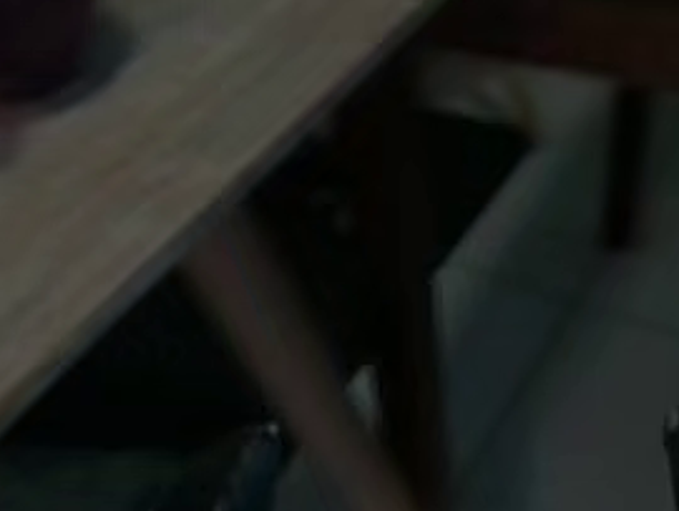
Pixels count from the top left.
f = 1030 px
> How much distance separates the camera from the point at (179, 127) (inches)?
It's about 13.8 in away.
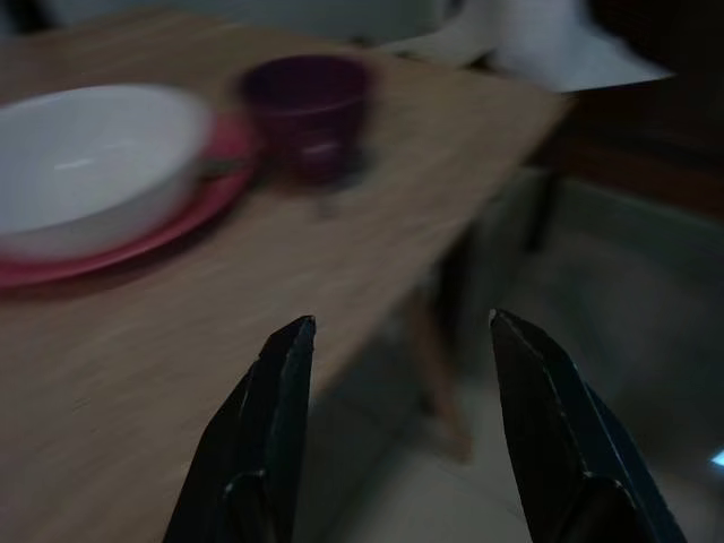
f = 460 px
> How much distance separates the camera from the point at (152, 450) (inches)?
It's about 7.1 in away.
